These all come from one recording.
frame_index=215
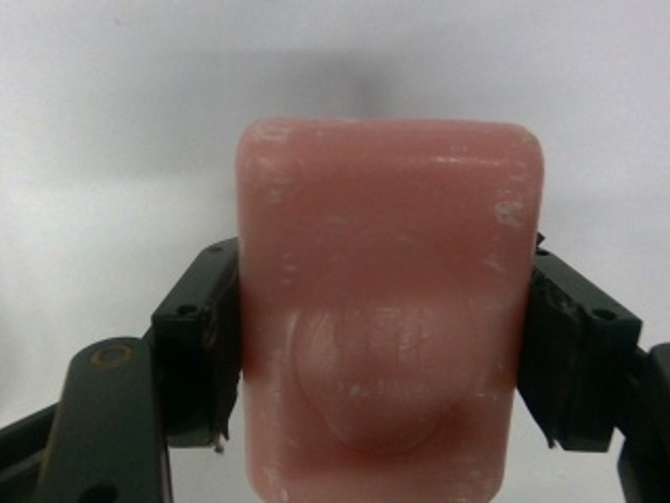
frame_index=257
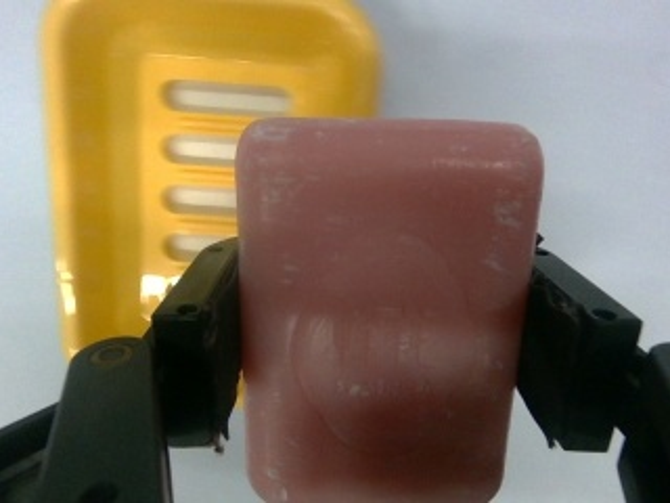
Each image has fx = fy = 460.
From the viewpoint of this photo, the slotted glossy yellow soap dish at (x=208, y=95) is 6 inches away.
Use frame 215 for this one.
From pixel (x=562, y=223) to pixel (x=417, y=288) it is 4 inches.
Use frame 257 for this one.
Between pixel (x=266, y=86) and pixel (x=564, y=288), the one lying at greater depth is pixel (x=266, y=86).
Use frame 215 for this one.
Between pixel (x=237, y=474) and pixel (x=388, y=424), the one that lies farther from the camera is pixel (x=237, y=474).
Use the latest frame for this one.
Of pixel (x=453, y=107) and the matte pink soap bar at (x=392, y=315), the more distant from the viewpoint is pixel (x=453, y=107).
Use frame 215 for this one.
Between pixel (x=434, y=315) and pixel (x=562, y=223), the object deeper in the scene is pixel (x=562, y=223).
